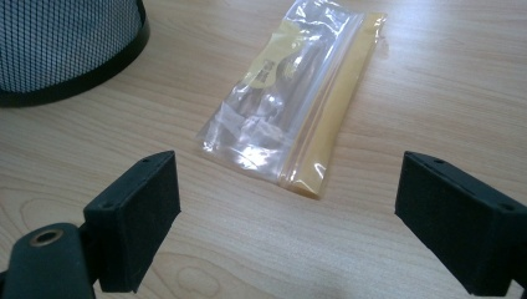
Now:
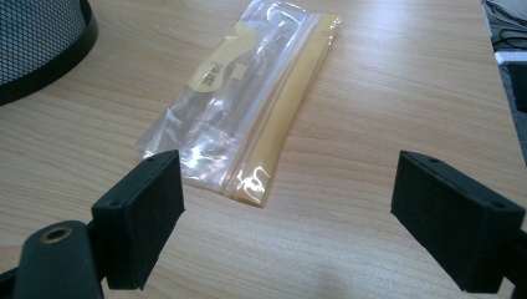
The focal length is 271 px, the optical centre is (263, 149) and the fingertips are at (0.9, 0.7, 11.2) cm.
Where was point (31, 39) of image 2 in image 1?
[100, 37]
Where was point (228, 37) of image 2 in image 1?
[276, 36]
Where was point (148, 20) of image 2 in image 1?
[196, 20]
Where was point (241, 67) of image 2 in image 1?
[291, 66]
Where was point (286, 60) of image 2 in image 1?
[333, 59]
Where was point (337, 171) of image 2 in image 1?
[389, 167]
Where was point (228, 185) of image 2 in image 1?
[285, 176]
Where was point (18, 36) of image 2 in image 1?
[90, 34]
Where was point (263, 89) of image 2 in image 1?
[313, 87]
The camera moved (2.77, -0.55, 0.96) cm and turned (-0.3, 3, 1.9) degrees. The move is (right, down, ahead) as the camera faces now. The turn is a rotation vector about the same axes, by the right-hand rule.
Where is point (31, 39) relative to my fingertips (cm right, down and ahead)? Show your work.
In image 1: (100, 37)
Lens distortion: small
Corrected for the turn = (100, 37) rotated by (0.3, -3, -1.9) degrees = (76, 37)
Disparity in x = 76 - 31 = 45 px
Pixels from centre = 76 - 263 = -187 px
Depth = (focal length * move right - pixels from centre * move ahead) / disparity = (271 * 2.77 - (-187) * 0.96) / 45 = (750.67 - (-179.52)) / 45 = 930.19 / 45 = 20.7 cm
Right of the camera = (x - centre x) * depth / focal length = (31 - 263) * 20.7 / 271 = -17.7 cm
Down from the camera = (y - centre y) * depth / focal length = (39 - 149) * 20.7 / 271 = -8.4 cm
From the fingertips = (right, down, depth) - fingertips = (-17.7, -8.4, 20.7) - (0.9, 0.7, 11.2) = (-18.6, -9.1, 9.5) cm
Between the fingers? no
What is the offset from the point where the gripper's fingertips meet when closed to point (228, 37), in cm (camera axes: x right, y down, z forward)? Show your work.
In image 1: (276, 36)
Lens distortion: small
Corrected for the turn = (276, 36) rotated by (0.3, -3, -1.9) degrees = (258, 34)
Disparity in x = 258 - 228 = 30 px
Pixels from centre = 258 - 263 = -5 px
Depth = (focal length * move right - pixels from centre * move ahead) / disparity = (271 * 2.77 - (-5) * 0.96) / 30 = (750.67 - (-4.8)) / 30 = 755.47 / 30 = 25.2 cm
Right of the camera = (x - centre x) * depth / focal length = (228 - 263) * 25.2 / 271 = -3.3 cm
Down from the camera = (y - centre y) * depth / focal length = (37 - 149) * 25.2 / 271 = -10.4 cm
From the fingertips = (right, down, depth) - fingertips = (-3.3, -10.4, 25.2) - (0.9, 0.7, 11.2) = (-4.2, -11.1, 14.0) cm
Between the fingers? no
